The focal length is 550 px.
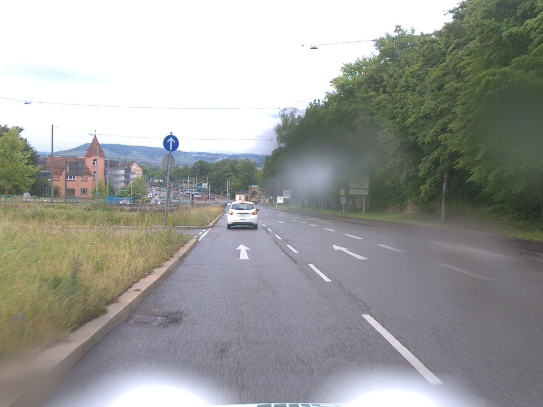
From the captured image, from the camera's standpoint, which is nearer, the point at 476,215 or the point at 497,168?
the point at 497,168

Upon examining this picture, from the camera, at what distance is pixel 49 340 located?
514 cm

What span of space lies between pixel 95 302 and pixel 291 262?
779 cm

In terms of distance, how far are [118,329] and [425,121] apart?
96.5ft

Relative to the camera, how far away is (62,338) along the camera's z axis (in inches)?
212

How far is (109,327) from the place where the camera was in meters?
6.24

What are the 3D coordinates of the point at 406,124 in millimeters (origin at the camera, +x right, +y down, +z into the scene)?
(8767, -4887, 35643)

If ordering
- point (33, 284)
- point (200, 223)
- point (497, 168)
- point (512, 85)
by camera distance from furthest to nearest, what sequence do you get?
point (200, 223)
point (497, 168)
point (512, 85)
point (33, 284)

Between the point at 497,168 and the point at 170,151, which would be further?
the point at 497,168

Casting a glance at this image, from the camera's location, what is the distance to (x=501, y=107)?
1777 cm

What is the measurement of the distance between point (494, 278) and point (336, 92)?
170 ft

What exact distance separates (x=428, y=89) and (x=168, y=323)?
3431 cm

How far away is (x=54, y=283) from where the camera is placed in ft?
20.7

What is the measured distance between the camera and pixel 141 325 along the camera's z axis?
676 cm

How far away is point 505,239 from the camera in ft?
65.3

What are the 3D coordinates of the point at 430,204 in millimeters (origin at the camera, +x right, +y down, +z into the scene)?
(11665, 61, 40071)

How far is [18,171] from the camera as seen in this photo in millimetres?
75277

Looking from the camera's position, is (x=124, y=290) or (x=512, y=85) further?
(x=512, y=85)

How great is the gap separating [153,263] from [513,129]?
13.1 meters

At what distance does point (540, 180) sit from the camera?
24.9m

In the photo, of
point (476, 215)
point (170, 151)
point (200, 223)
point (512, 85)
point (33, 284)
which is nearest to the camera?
point (33, 284)

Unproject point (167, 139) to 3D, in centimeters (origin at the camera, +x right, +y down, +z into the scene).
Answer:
(-377, -220, 1978)

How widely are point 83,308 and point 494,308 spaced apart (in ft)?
18.6
